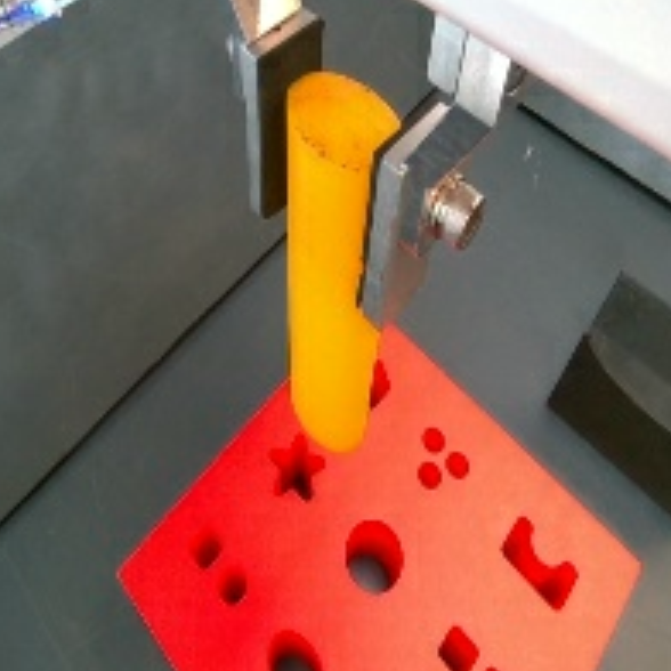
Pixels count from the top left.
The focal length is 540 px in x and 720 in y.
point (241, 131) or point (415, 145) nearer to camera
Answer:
Point (415, 145) sits closer.
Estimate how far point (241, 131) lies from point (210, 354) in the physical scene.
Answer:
Around 14.8 cm, point to point.
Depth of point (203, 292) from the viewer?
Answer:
Close to 45.1 cm.
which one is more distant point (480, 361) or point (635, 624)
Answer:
Point (480, 361) is deeper.
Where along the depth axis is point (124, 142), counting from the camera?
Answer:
Point (124, 142) sits about 40.6 cm away.
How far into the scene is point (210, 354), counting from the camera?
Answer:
Its depth is about 44.3 cm.
